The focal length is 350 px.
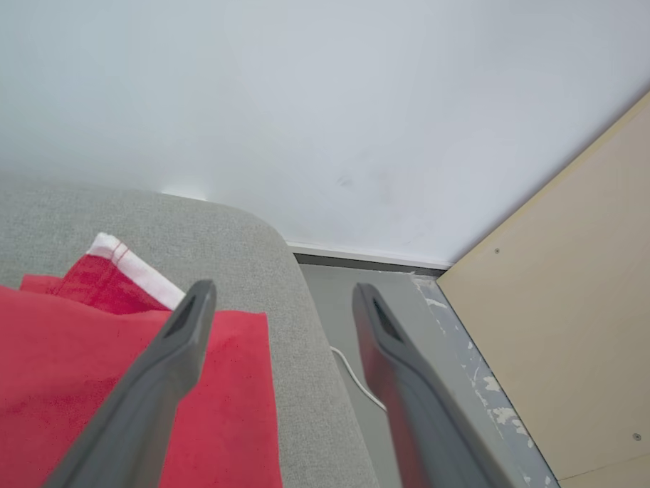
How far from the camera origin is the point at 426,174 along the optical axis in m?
0.71

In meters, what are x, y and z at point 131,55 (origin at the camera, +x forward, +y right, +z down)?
(0.431, -0.242, -0.235)

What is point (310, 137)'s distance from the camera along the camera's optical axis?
0.58 meters

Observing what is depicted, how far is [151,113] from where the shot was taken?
1.582 ft

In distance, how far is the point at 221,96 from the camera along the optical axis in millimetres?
498

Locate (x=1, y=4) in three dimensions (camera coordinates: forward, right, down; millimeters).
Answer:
(355, -353, -265)

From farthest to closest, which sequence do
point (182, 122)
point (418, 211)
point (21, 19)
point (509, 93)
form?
point (418, 211), point (509, 93), point (182, 122), point (21, 19)

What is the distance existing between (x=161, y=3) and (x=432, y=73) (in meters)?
0.39

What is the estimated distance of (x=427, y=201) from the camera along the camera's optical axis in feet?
2.49

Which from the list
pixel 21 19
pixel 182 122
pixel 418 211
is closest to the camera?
pixel 21 19

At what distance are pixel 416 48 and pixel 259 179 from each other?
30.2 cm

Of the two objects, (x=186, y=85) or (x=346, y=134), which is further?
(x=346, y=134)

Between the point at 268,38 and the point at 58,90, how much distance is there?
27.8 centimetres

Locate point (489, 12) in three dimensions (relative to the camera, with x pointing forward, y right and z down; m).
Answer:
(0.531, 0.226, -0.320)

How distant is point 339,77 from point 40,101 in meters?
0.40

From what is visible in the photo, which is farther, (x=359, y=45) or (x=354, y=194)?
(x=354, y=194)

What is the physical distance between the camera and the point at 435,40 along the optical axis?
0.54m

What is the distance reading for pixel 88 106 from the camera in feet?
1.48

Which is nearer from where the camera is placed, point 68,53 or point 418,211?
point 68,53

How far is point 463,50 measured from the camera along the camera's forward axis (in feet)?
1.83

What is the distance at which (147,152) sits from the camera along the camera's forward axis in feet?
1.69

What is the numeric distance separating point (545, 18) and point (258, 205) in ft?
1.70

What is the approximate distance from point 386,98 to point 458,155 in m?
0.20
